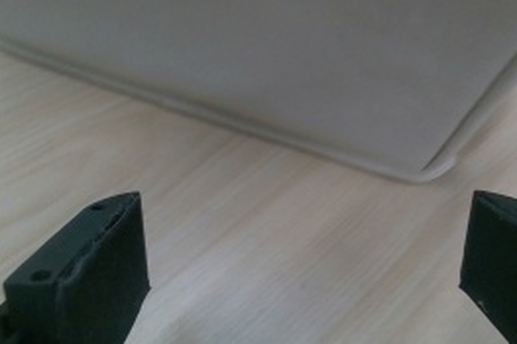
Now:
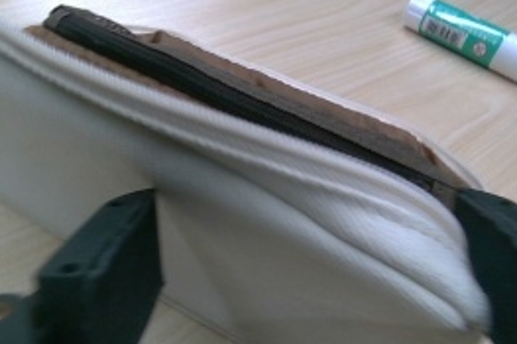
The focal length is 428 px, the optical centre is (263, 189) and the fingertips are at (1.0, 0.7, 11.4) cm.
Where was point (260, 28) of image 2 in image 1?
out of view
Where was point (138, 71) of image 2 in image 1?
out of view
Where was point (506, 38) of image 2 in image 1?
out of view
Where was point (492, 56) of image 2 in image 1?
out of view
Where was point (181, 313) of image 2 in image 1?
[228, 128]
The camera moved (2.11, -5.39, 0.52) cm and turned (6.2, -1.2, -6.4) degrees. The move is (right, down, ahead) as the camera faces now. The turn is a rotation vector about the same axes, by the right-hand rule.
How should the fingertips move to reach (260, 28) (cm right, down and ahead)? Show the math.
Match in image 1: out of view, so can't triangulate
Depth by eye ~ 30.6 cm
Right of the camera = (x - centre x) * depth / focal length = (260 - 263) * 30.6 / 428 = -0.2 cm
Down from the camera = (y - centre y) * depth / focal length = (28 - 189) * 30.6 / 428 = -11.5 cm
Offset = (right, down, depth) - fingertips = (-0.2, -11.5, 30.6) - (1.0, 0.7, 11.4) = (-1.2, -12.2, 19.2) cm
Between the fingers? no
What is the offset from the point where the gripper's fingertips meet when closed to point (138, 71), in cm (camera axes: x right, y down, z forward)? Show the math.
Match in image 1: out of view, so can't triangulate
Depth by eye ~ 12.7 cm
Right of the camera = (x - centre x) * depth / focal length = (138 - 263) * 12.7 / 428 = -3.7 cm
Down from the camera = (y - centre y) * depth / focal length = (71 - 189) * 12.7 / 428 = -3.5 cm
Offset = (right, down, depth) - fingertips = (-3.7, -3.5, 12.7) - (1.0, 0.7, 11.4) = (-4.7, -4.2, 1.3) cm
Between the fingers? no
